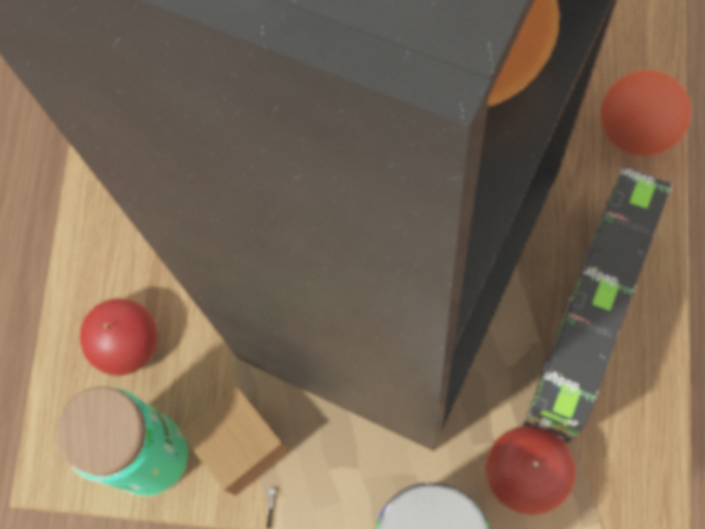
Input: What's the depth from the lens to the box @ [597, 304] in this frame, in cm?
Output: About 75.6 cm
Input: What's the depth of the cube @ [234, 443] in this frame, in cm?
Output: About 77.7 cm
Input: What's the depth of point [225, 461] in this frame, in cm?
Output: About 77.4 cm
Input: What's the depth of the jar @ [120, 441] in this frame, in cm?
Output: About 69.3 cm
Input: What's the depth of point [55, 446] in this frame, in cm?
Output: About 83.9 cm
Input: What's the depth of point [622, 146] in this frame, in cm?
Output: About 84.9 cm
